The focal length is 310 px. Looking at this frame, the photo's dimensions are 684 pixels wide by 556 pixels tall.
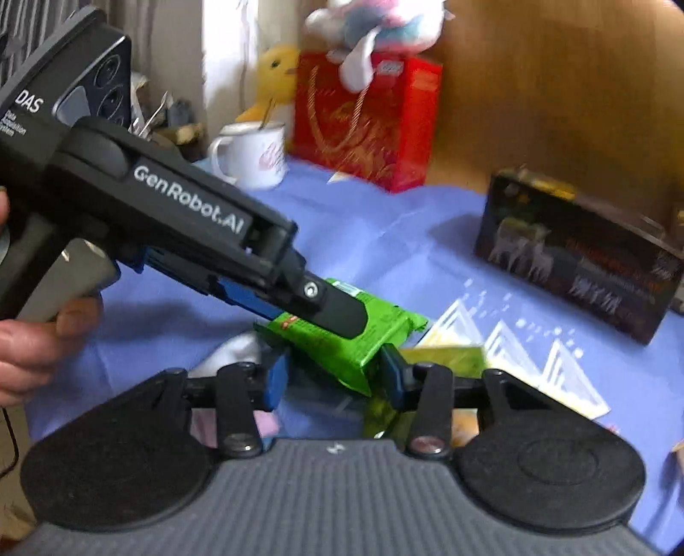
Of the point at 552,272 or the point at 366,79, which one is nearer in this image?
the point at 552,272

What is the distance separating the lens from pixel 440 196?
409 mm

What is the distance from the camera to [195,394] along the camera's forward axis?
3.28 inches

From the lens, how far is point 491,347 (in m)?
0.185

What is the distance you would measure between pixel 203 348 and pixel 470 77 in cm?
48.7

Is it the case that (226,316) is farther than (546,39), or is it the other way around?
(546,39)

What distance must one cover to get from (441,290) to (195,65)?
28.41 inches

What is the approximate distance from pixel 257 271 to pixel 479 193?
45.6 centimetres

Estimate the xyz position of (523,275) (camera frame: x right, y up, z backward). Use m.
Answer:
(0.172, -0.001, -0.250)

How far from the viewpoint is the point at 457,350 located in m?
0.172

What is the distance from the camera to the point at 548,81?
301 millimetres

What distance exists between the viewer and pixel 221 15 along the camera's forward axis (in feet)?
1.699

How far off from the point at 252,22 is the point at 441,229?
0.684 meters

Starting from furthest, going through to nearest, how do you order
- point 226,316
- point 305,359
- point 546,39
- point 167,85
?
point 167,85 → point 546,39 → point 226,316 → point 305,359

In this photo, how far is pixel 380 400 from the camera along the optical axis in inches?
5.55

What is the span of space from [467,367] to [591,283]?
15.9cm

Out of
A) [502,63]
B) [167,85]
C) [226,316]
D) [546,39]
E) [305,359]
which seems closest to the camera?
[305,359]

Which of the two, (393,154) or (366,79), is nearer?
(366,79)

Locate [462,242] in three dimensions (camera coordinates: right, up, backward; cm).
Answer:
(12.9, 3.2, -30.0)

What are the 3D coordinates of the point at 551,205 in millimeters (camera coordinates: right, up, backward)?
(178, 57, -212)

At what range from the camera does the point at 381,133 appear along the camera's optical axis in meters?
0.400

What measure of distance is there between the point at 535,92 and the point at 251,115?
46.1cm

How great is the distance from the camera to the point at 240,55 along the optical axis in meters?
0.612
